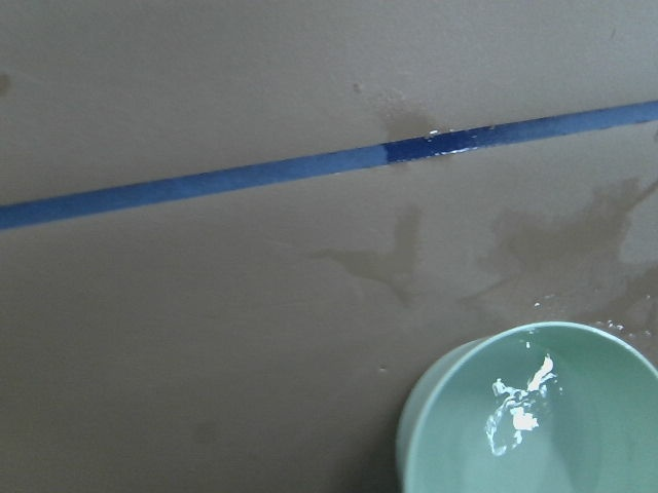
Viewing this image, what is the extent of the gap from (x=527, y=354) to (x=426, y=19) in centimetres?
16.2

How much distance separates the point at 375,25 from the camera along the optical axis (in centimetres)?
22.1

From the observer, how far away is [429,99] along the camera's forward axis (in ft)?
0.734

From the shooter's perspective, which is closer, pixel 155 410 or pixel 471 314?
pixel 155 410

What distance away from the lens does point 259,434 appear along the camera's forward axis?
0.204m

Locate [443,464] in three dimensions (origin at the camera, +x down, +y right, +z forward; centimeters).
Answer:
(9.3, 4.9, 20.6)

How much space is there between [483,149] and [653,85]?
100mm

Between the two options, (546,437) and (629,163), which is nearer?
(546,437)

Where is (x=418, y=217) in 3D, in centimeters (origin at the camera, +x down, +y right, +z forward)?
(-1.5, 4.1, 22.0)

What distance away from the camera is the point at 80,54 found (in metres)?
0.200

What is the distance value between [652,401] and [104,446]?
0.229 meters

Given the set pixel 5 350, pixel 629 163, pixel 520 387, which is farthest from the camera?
pixel 629 163

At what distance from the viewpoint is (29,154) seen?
19.5 cm

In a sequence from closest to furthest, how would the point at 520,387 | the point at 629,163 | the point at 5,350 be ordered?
1. the point at 5,350
2. the point at 520,387
3. the point at 629,163

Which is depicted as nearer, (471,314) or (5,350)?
(5,350)

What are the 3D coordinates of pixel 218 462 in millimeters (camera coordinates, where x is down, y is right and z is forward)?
(90, -47, 200)

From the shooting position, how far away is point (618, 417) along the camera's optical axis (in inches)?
8.24

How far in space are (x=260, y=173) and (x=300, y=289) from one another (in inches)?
2.13

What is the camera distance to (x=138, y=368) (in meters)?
0.197

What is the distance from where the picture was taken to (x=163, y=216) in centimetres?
20.3

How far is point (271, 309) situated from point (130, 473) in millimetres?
87

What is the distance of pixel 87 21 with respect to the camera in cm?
20.0

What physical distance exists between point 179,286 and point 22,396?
7.4 centimetres
